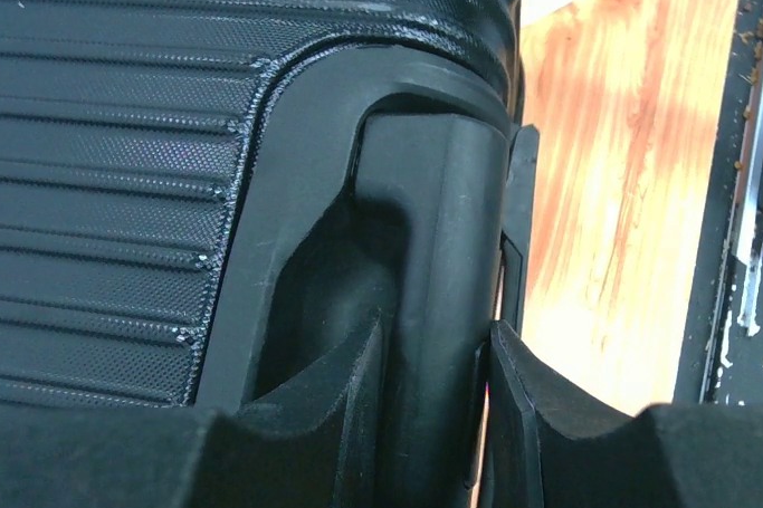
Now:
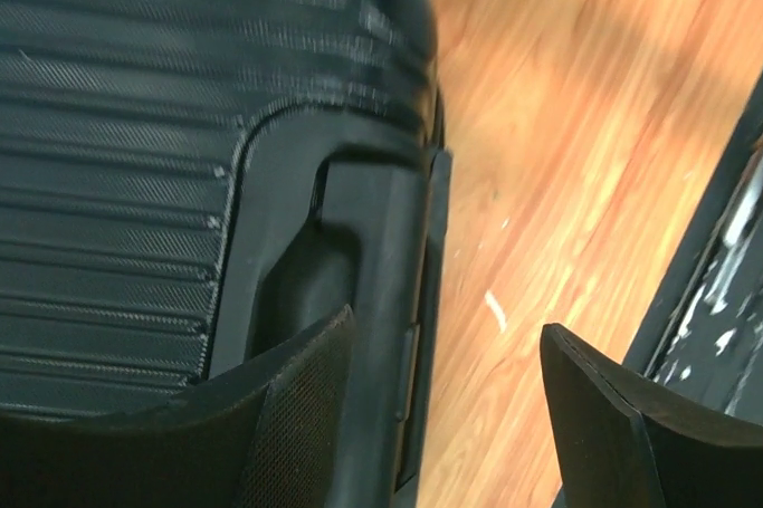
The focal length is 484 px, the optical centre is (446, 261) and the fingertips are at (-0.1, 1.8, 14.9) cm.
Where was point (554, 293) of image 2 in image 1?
[583, 345]
